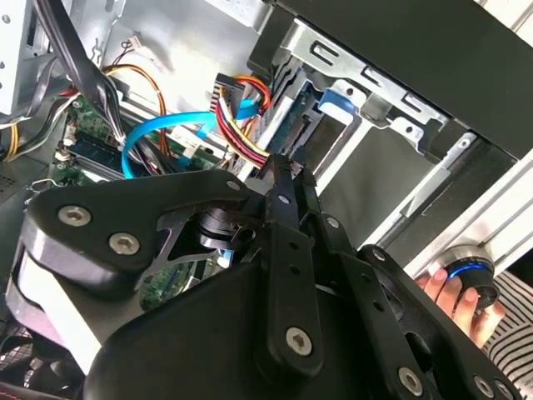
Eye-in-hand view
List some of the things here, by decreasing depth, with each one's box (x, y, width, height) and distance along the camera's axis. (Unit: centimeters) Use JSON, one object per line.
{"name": "green circuit board", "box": [140, 263, 50, 48], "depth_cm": 42.7}
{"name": "green circuit board", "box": [51, 163, 44, 23], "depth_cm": 33.8}
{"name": "black cable bundle", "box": [17, 98, 51, 55], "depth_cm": 31.1}
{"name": "green circuit board", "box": [70, 98, 148, 71], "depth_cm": 30.9}
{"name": "blue flat cable", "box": [122, 100, 136, 79], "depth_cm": 21.9}
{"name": "black cable bundle", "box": [25, 57, 32, 61], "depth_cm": 21.9}
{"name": "black cable bundle", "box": [33, 0, 87, 129], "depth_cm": 19.4}

